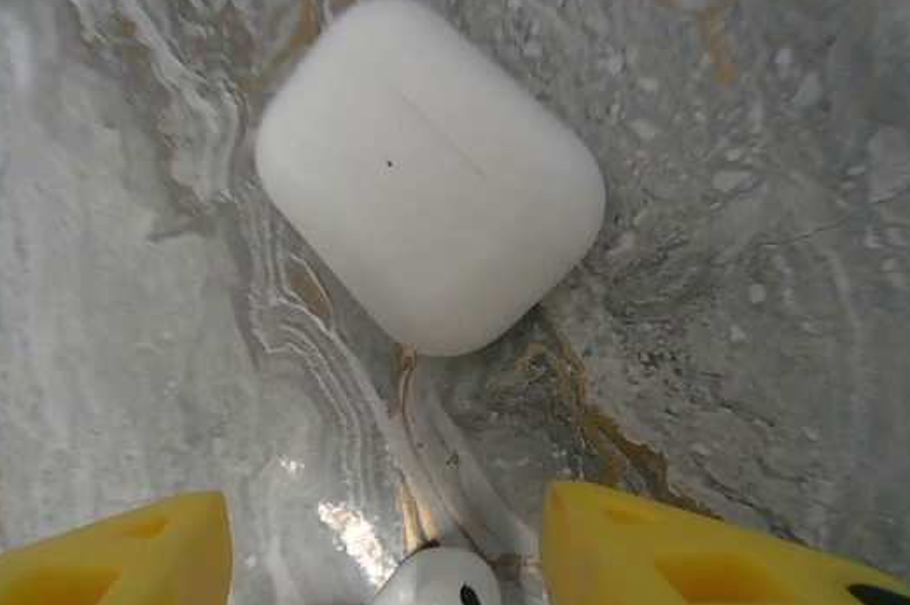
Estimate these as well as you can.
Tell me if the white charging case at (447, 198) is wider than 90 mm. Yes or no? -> No.
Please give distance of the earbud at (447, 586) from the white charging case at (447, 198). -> Somewhere around 63 mm.
